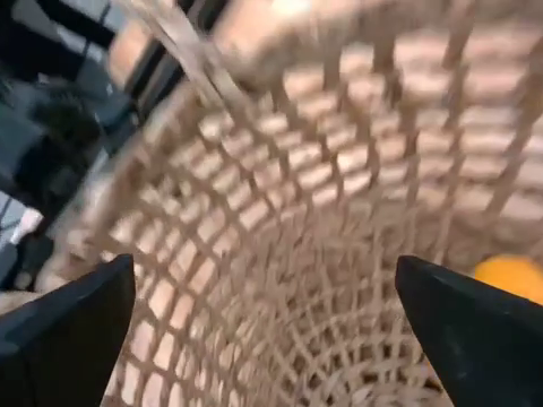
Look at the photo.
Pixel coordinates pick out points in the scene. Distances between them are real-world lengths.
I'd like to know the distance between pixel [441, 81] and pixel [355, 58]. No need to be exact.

About 42 millimeters.

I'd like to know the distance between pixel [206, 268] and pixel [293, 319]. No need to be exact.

About 89 millimeters.

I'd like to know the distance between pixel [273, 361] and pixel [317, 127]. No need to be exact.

About 194 millimeters.

